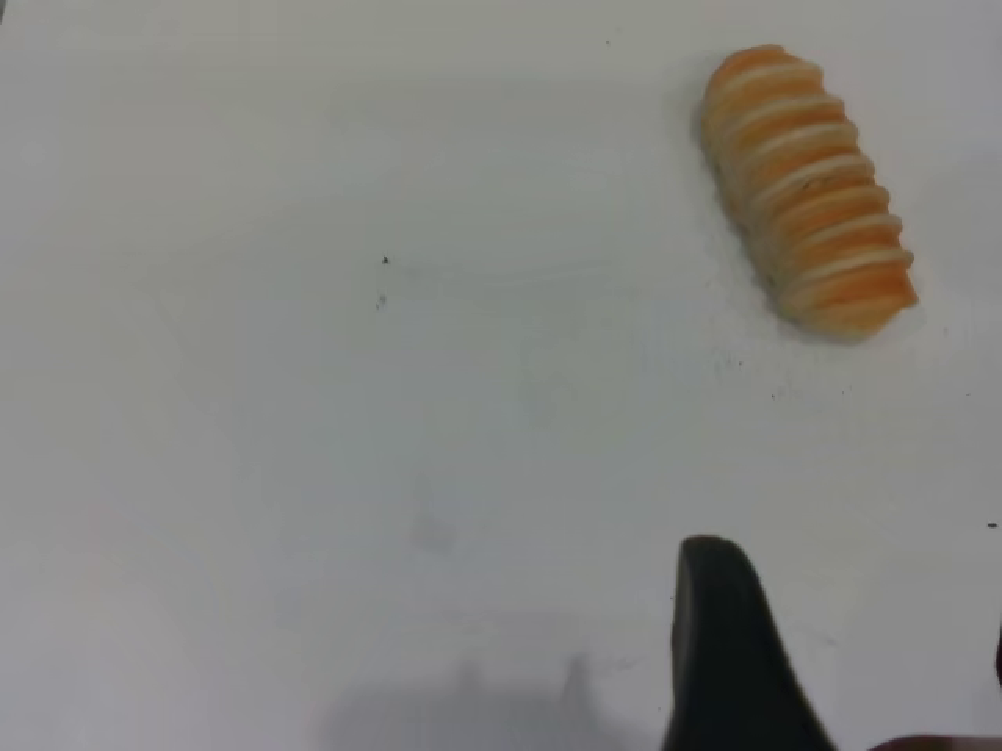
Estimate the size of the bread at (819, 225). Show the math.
True span: about 14.6 cm
Endpoints: (735, 53), (871, 332)
Span in pixels = sqrt((871 - 735)^2 + (332 - 53)^2) = 310 px
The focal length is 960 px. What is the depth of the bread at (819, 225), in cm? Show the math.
Distance = focal length * true span / span in pixels = 960 * 14.6 / 310 = 45.2 cm
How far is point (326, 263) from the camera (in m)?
0.460
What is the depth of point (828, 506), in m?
0.424
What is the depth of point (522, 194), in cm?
47.1
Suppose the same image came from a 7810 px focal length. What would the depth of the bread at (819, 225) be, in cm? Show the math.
Distance = focal length * true span / span in pixels = 7810 * 14.6 / 310 = 367.8 cm
